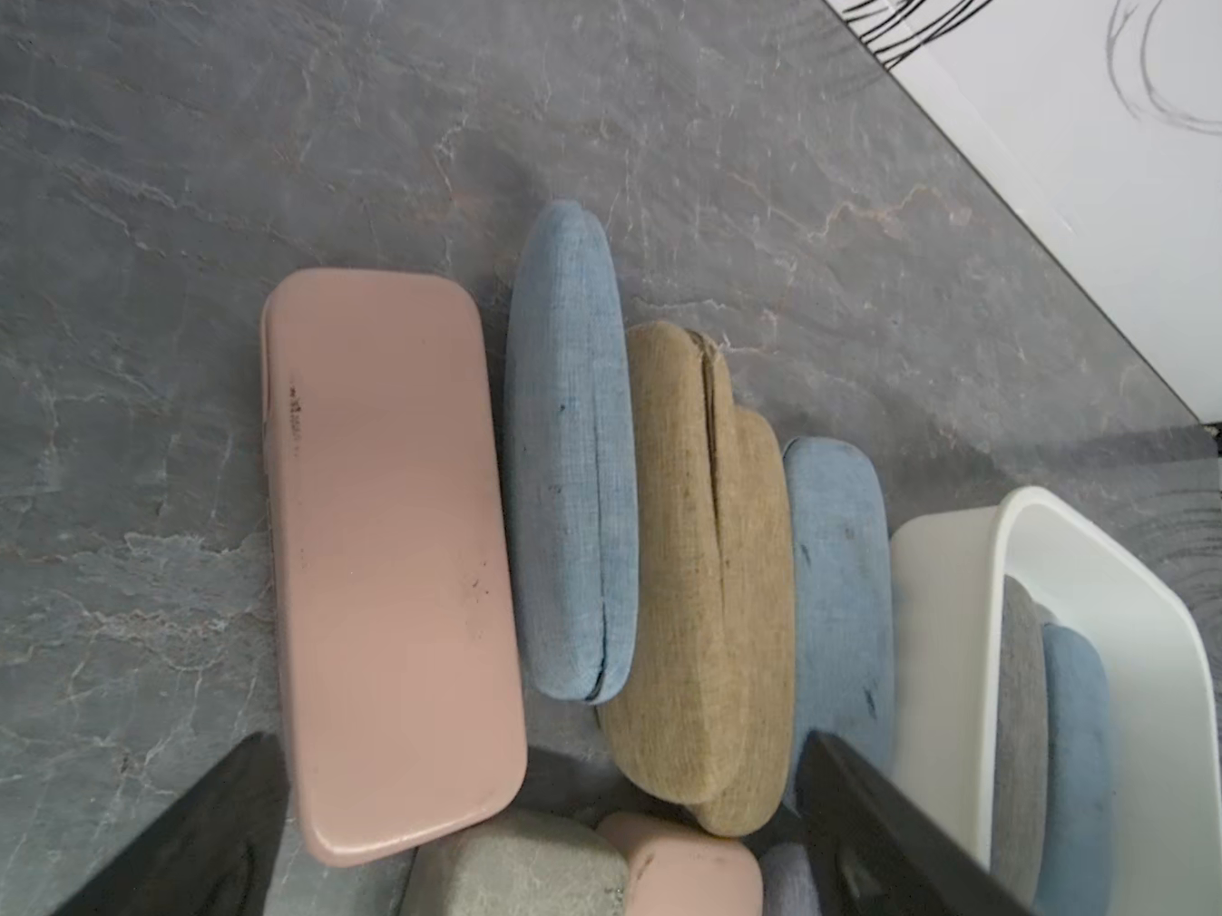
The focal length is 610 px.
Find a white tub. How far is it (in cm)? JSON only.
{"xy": [1158, 813], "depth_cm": 36.5}
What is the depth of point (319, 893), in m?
0.19
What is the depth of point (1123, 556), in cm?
33.9
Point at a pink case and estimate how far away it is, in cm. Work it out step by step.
Location: (390, 556)
Endpoints: (275, 573), (504, 549)
Size in the image = sqrt((504 - 275)^2 + (573 - 549)^2) = 230 px
Real size ≈ 6.8 cm
Distance from the camera = focal length * real size / size in the image = 610 * 6.8 / 230 = 18.0 cm
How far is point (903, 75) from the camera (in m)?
0.49
